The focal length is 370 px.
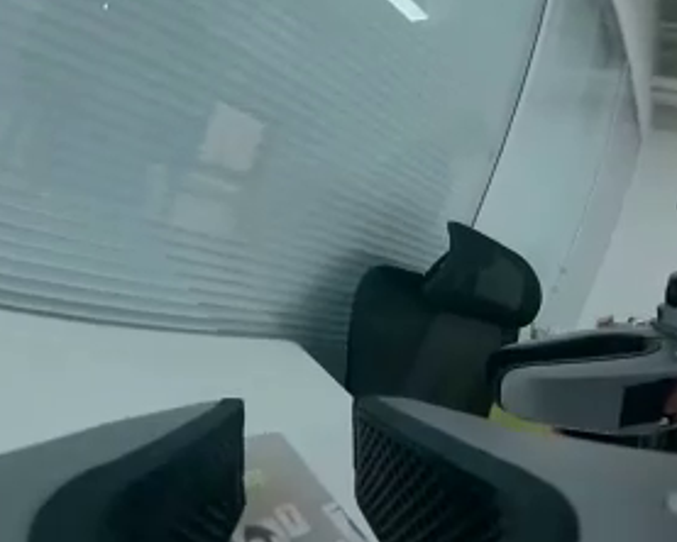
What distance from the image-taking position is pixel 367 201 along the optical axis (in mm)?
678

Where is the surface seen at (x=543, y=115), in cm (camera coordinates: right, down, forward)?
(63.9, -45.5, 100.9)

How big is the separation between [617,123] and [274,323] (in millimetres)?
2041

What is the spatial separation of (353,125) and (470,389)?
0.616m

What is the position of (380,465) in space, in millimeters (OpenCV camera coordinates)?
(11, 48, 88)

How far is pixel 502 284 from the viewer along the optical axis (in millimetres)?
763

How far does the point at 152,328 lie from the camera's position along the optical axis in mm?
493

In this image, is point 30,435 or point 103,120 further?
point 103,120

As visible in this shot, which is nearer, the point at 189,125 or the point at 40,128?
the point at 40,128

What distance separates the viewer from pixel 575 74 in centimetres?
109.4

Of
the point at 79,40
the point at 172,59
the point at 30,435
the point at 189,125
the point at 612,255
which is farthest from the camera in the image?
the point at 612,255

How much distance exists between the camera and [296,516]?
0.875ft

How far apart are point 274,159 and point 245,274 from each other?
18.8 centimetres

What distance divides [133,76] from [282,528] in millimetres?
480

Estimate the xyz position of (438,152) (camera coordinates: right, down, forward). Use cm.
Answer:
(21.7, -24.7, 75.2)

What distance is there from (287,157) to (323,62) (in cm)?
15.9

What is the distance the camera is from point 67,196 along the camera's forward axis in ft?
1.190

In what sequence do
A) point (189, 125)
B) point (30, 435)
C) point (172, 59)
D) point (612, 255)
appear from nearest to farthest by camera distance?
point (30, 435) < point (172, 59) < point (189, 125) < point (612, 255)

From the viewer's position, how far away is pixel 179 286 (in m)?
0.510

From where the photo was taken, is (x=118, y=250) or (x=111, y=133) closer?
(x=111, y=133)

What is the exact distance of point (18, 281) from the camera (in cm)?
35.8

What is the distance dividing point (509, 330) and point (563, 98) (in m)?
0.817

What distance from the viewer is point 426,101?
0.671 meters
